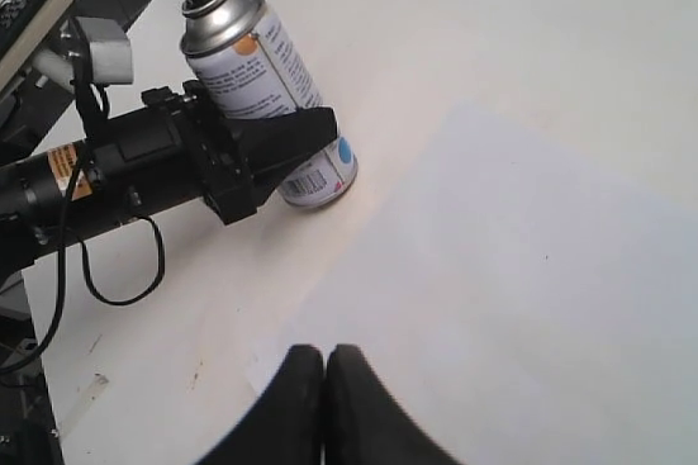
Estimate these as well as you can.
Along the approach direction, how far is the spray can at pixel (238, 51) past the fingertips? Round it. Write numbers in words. twenty-six centimetres
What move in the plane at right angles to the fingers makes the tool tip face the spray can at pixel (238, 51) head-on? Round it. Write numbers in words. four centimetres left, six centimetres up
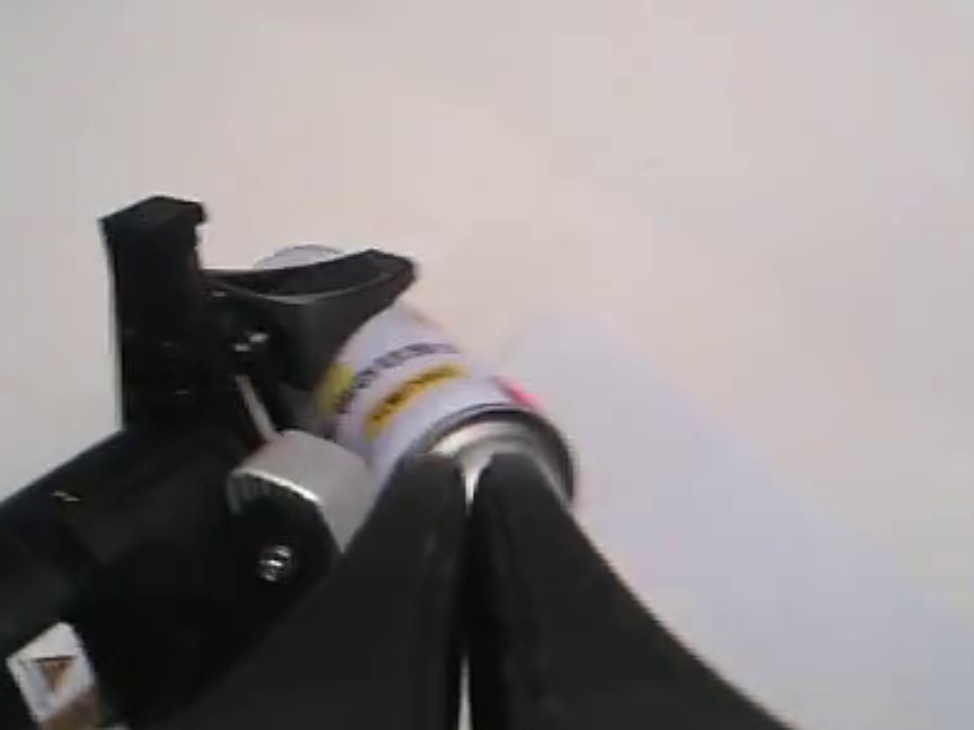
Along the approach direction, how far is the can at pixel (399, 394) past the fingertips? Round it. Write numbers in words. twenty-one centimetres
